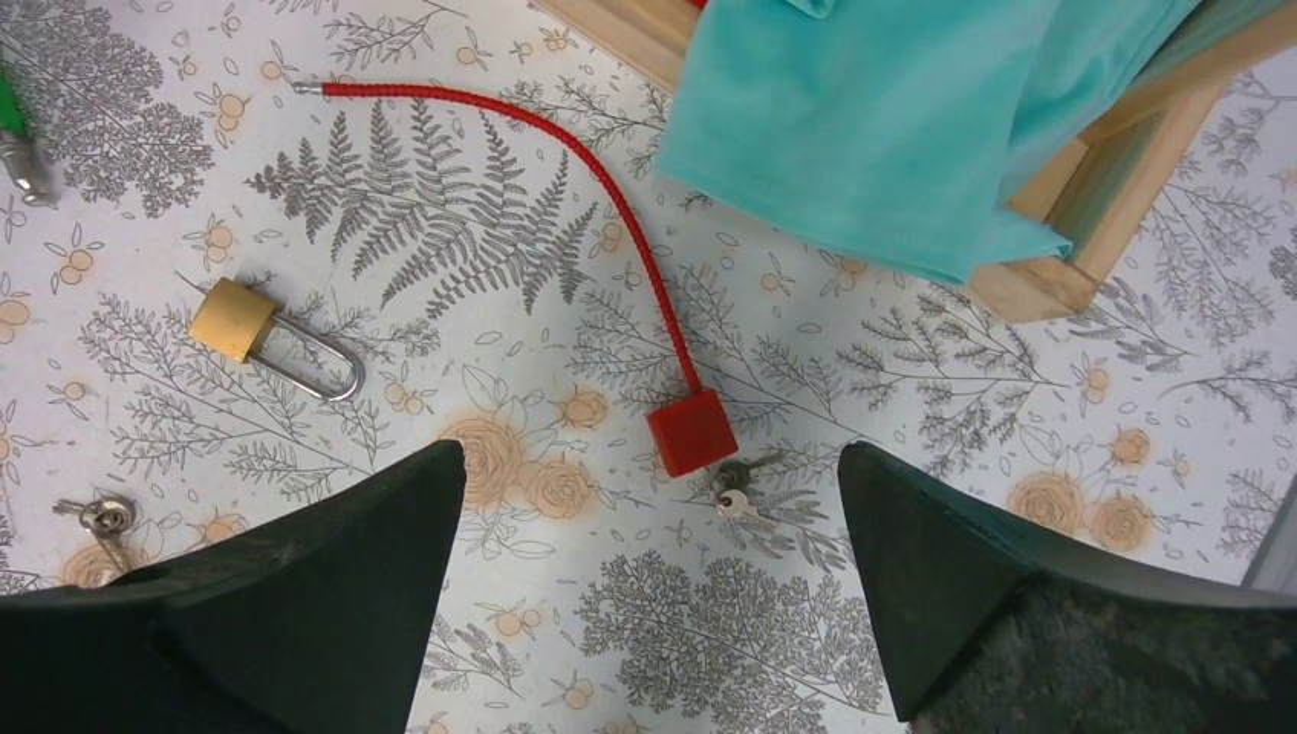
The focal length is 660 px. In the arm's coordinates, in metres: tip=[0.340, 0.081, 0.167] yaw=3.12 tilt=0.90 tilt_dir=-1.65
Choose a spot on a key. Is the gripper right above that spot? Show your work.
Key: at (736, 508)
Going straight down, the gripper lands at: (630, 420)
Offset right in the image ≈ 0.049 m
Offset up in the image ≈ -0.042 m
Image right, in the arm's axes = (cos(yaw), sin(yaw)) = (cos(3.12), sin(3.12)) = (-1.000, 0.022)
Image up, in the arm's axes = (-sin(yaw), cos(yaw)) = (-0.022, -1.000)
Move = offset right · image right + offset up · image up = 0.049 · (-1.000, 0.022) + (-0.042) · (-0.022, -1.000) = (-0.048, 0.043) m
New position = tip + move = (0.340, 0.081) + (-0.048, 0.043) = (0.292, 0.124) m
Length of the move = √((-0.048)² + 0.043²) = 0.064 m
Lined up (within 0.02 m)? 0.064 ≥ 0.02, so no
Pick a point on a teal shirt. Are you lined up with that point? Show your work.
Teal shirt: at (871, 115)
Going straight down, the gripper lands at: (630, 420)
Offset right in the image ≈ 0.088 m
Offset up in the image ≈ 0.116 m
Image right, in the arm's axes = (cos(yaw), sin(yaw)) = (cos(3.12), sin(3.12)) = (-1.000, 0.022)
Image up, in the arm's axes = (-sin(yaw), cos(yaw)) = (-0.022, -1.000)
Move = offset right · image right + offset up · image up = 0.088 · (-1.000, 0.022) + 0.116 · (-0.022, -1.000) = (-0.091, -0.114) m
New position = tip + move = (0.340, 0.081) + (-0.091, -0.114) = (0.249, -0.033) m
Length of the move = √((-0.091)² + (-0.114)²) = 0.146 m
Lined up (within 0.02 m)? 0.146 ≥ 0.02, so no
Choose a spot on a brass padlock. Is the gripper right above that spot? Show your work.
Brass padlock: at (236, 317)
Going straight down, the gripper lands at: (630, 420)
Offset right in the image ≈ -0.172 m
Offset up in the image ≈ 0.047 m
Image right, in the arm's axes = (cos(yaw), sin(yaw)) = (cos(3.12), sin(3.12)) = (-1.000, 0.022)
Image up, in the arm's axes = (-sin(yaw), cos(yaw)) = (-0.022, -1.000)
Move = offset right · image right + offset up · image up = -0.172 · (-1.000, 0.022) + 0.047 · (-0.022, -1.000) = (0.171, -0.051) m
New position = tip + move = (0.340, 0.081) + (0.171, -0.051) = (0.511, 0.030) m
Length of the move = √(0.171² + (-0.051)²) = 0.178 m
Lined up (within 0.02 m)? 0.178 ≥ 0.02, so no
